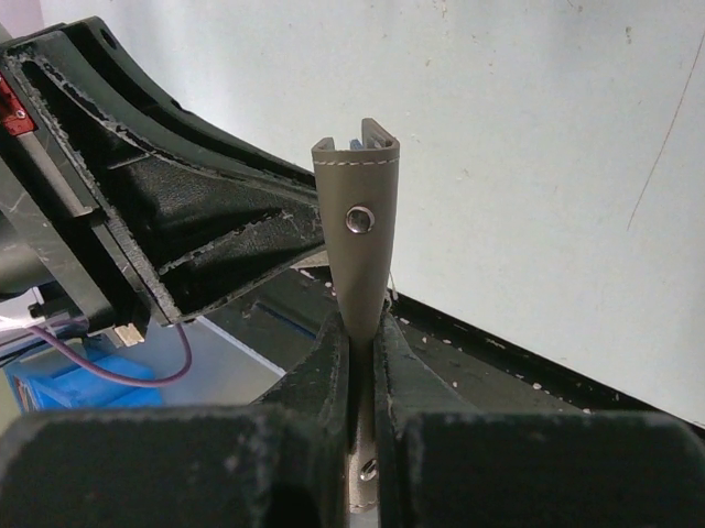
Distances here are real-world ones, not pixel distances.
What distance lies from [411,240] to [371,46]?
0.129m

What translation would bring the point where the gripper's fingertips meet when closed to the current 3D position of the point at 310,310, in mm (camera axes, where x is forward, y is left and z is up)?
(273, 41, -24)

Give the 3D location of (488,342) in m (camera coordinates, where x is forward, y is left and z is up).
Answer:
(0.320, -0.093, -0.054)

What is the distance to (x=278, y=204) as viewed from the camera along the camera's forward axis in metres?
0.177

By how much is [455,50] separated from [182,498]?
0.285 m

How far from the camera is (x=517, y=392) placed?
1.018ft

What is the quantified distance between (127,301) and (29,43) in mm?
84

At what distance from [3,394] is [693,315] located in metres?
0.957

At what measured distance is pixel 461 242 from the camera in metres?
0.307

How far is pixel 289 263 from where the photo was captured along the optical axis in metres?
0.190

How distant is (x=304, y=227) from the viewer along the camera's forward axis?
18.5cm

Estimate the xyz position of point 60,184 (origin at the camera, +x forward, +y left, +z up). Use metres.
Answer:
(0.147, 0.090, 0.024)

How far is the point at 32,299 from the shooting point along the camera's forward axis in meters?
0.415

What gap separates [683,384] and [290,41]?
1.090 ft

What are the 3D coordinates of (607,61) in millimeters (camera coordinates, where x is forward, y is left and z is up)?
(224, -123, 98)

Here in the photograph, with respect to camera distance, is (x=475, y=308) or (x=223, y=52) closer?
(x=475, y=308)

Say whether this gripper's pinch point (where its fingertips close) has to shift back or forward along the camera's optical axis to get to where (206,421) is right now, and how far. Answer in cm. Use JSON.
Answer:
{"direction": "back", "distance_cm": 11.5}

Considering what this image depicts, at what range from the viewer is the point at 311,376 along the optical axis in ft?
0.302

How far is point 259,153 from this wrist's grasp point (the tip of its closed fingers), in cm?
8.6

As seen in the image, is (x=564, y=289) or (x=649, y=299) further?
(x=564, y=289)

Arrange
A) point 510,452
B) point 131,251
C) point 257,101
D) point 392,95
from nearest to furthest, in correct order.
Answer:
point 510,452 → point 131,251 → point 392,95 → point 257,101

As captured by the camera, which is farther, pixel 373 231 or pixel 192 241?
pixel 192 241

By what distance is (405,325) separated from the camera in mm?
354

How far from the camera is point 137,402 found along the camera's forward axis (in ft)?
2.186

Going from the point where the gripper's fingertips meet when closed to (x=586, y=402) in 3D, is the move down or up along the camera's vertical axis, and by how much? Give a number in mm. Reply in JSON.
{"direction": "down", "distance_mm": 67}

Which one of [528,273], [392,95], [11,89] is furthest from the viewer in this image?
[392,95]

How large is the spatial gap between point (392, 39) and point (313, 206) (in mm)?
168
